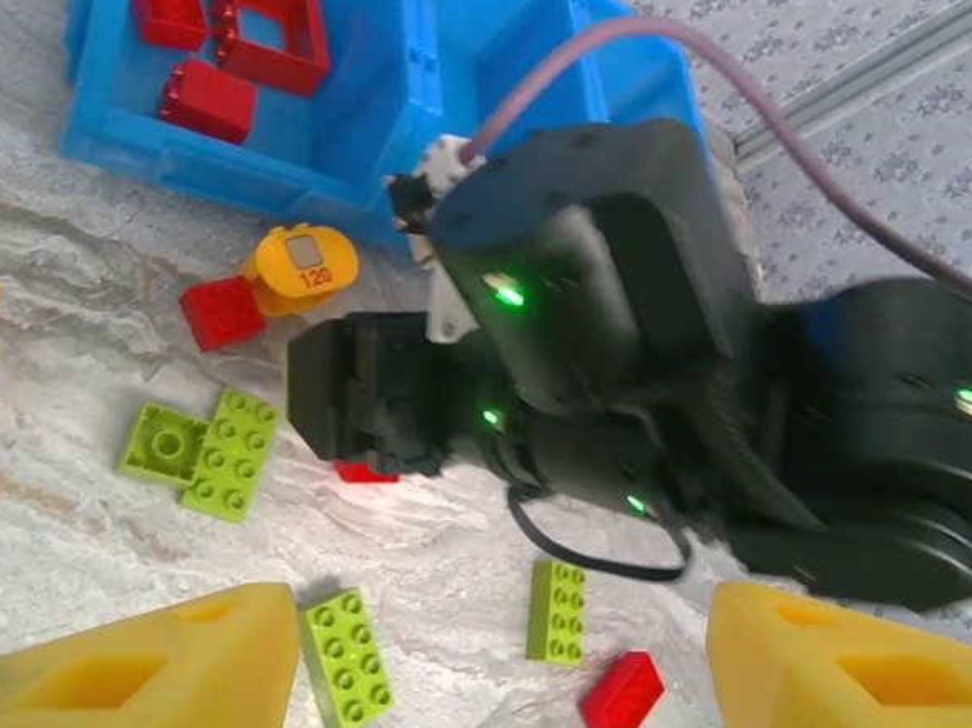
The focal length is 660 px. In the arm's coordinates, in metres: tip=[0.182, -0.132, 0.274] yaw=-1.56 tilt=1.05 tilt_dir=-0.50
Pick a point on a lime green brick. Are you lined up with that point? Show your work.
Lime green brick: pixel (242, 428)
Going straight down, the gripper lands at: (103, 639)
Gap right in the picture: about 0.041 m
Gap up in the picture: about 0.104 m
Picture right, in the arm's axes = (cos(yaw), sin(yaw)) = (cos(-1.56), sin(-1.56)) = (0.011, -1.000)
Picture up, in the arm's axes = (-sin(yaw), cos(yaw)) = (1.000, 0.011)
Move = gap right * picture right + gap up * picture up = 0.041 * (0.011, -1.000) + 0.104 * (1.000, 0.011) = (0.104, -0.040) m
New position = tip + move = (0.182, -0.132) + (0.104, -0.040) = (0.286, -0.172) m
Length of the move = sqrt(0.104^2 + (-0.040)^2) = 0.111 m
Lined up (within 0.02 m)? 0.111 >= 0.02, so no
